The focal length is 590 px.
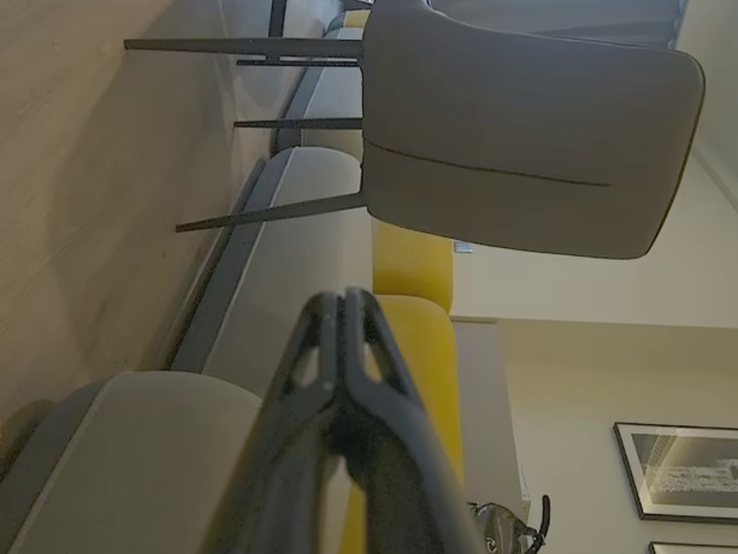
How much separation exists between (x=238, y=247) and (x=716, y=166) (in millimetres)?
3373

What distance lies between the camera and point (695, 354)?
2857mm

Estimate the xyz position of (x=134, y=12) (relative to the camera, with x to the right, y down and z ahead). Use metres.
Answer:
(-0.419, -0.472, 1.000)

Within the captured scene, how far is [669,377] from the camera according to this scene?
2944mm

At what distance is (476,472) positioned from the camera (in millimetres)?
2163

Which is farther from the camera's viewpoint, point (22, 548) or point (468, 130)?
point (468, 130)

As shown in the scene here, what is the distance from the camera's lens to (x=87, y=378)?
919 mm

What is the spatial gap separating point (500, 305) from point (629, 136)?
1.931 meters

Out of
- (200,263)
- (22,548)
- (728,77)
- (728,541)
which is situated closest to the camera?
(22,548)

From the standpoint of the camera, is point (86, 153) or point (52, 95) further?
point (86, 153)

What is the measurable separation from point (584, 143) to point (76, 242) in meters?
0.811

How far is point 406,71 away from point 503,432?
5.465 feet

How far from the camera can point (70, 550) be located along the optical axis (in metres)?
0.588

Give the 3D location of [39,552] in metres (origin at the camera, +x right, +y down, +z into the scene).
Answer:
(-0.325, 0.271, 0.584)

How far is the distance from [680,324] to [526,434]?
878 millimetres

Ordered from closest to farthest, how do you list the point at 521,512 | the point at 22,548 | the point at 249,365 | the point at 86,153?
the point at 22,548
the point at 86,153
the point at 249,365
the point at 521,512

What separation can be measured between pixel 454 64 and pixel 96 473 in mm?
786

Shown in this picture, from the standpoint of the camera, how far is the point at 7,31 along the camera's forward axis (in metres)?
0.689

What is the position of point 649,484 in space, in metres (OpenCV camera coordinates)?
(1.171, 0.864, 2.534)

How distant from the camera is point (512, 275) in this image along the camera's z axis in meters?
2.961

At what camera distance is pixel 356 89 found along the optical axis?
2243 mm

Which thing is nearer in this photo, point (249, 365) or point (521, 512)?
point (249, 365)

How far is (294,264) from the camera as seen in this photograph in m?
1.386
